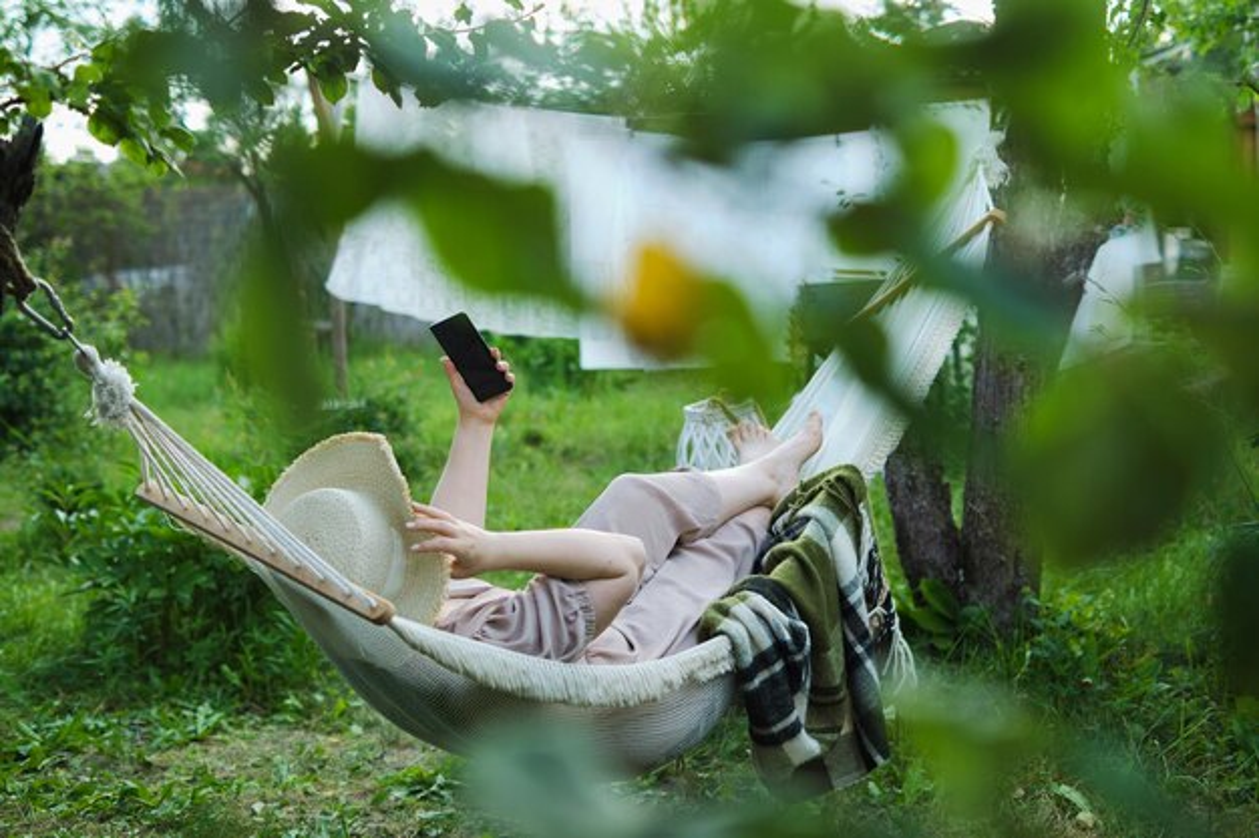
Actual length of the straw hat, please. Don't use digits.
Answer:
Forty-six centimetres.
How big is the rope knot along its longest side? Don't use digits.
Answer:
Sixteen centimetres.
Can I get the width of the rope knot? Don't use digits.
Answer:
Seven centimetres.
